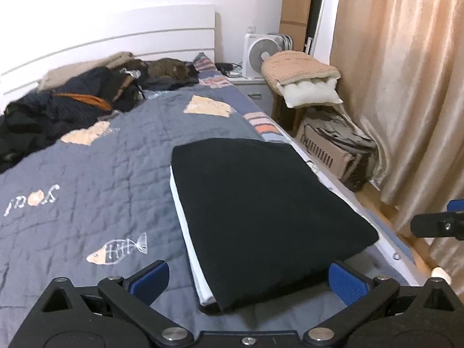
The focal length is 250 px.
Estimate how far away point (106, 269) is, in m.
0.378
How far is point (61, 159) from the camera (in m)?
0.619
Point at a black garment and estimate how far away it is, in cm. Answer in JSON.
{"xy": [267, 227], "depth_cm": 38.0}
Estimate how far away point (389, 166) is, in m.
1.154
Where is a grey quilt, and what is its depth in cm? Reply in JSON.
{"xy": [50, 218], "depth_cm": 44.1}
